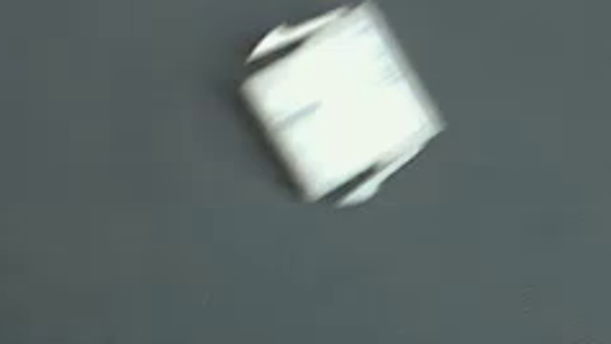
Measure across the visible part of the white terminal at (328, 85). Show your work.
Real span ≈ 3.0 cm
Edges: (294, 26), (383, 182)
Span in pixels = √((383 - 294)² + (182 - 26)²) = 180 px
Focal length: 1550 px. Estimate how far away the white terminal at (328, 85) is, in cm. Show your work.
Distance from the camera = focal length · real span / span in pixels = 1550 · 3.0 / 180 = 25.8 cm
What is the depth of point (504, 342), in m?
0.273
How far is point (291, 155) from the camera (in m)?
0.255
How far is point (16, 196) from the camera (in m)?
0.253
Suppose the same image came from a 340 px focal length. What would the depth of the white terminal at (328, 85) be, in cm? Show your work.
Distance from the camera = focal length · real span / span in pixels = 340 · 3.0 / 180 = 5.7 cm
